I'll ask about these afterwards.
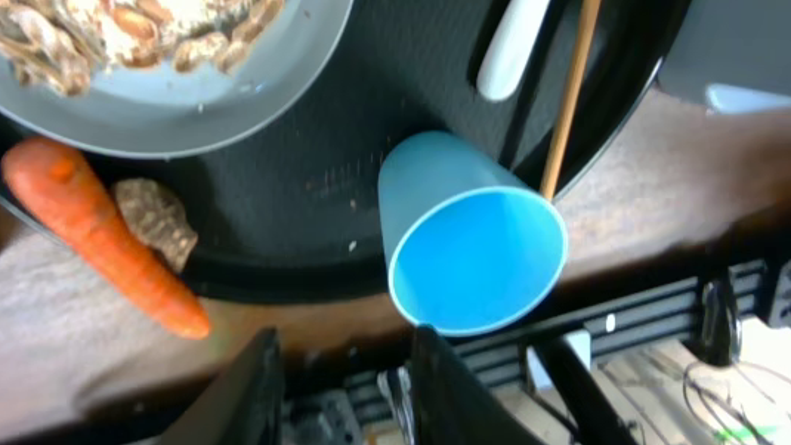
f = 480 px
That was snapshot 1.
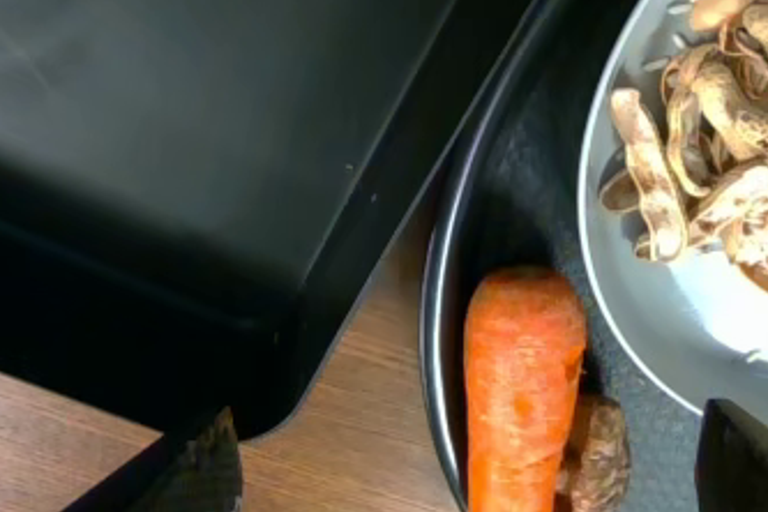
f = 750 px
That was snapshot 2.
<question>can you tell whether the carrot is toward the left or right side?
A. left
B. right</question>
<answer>B</answer>
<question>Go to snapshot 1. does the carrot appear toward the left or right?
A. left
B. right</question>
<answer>A</answer>
